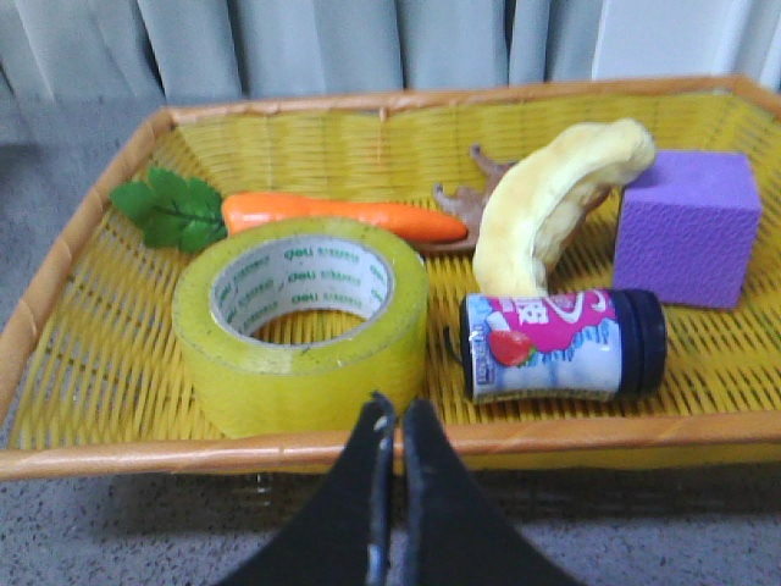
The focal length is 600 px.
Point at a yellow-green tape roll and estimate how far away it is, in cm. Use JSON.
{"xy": [302, 320], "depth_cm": 32.2}
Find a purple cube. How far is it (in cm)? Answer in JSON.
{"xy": [683, 225], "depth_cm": 28.8}
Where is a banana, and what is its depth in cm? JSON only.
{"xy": [549, 202], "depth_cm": 30.6}
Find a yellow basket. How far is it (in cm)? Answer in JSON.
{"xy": [86, 368], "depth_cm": 25.4}
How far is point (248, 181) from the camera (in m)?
0.41
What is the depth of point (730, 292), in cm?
30.1
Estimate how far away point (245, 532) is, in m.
0.23
